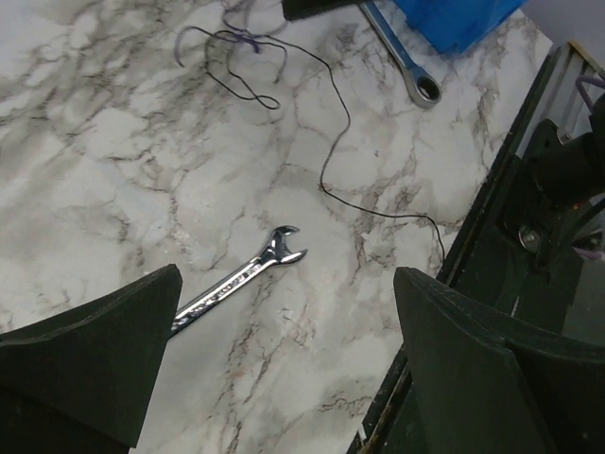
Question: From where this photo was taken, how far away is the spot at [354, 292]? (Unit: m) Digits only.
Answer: 0.283

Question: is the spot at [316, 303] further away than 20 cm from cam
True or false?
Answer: True.

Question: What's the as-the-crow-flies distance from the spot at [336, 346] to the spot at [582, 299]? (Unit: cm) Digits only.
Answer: 29.5

